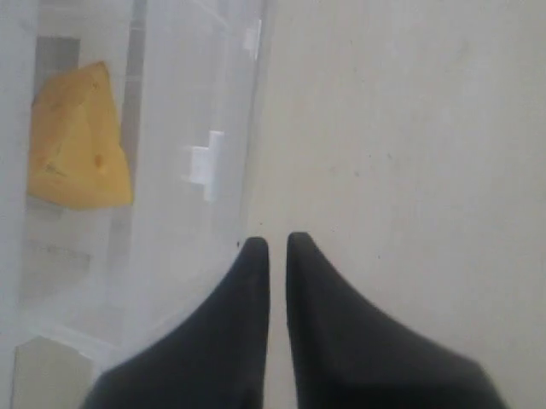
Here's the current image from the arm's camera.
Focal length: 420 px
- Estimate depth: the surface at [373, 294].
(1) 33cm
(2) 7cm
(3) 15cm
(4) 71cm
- 1
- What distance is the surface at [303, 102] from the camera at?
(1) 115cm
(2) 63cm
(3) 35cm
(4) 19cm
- 3
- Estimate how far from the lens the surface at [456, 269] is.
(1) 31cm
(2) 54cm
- 1
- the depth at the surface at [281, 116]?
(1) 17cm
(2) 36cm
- 2
